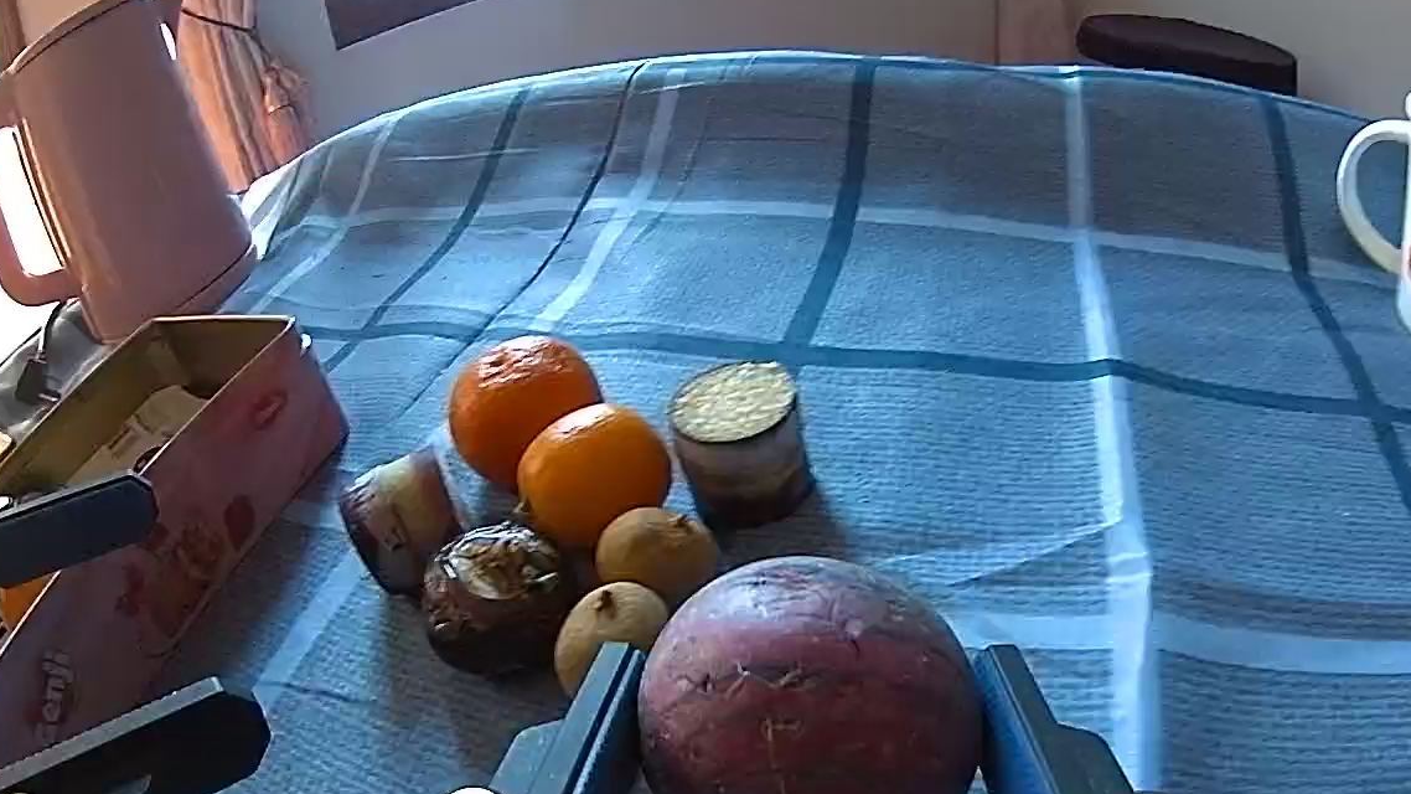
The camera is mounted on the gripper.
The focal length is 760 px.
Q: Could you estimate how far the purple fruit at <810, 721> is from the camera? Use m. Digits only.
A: 0.091
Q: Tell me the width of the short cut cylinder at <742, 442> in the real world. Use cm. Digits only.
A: 3.3
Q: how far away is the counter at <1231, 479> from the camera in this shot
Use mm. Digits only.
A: 193
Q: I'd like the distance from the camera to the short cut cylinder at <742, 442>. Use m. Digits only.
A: 0.184
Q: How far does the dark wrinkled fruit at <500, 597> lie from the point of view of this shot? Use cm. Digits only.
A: 16.1
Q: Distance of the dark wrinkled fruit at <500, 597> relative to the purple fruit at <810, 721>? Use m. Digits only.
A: 0.098
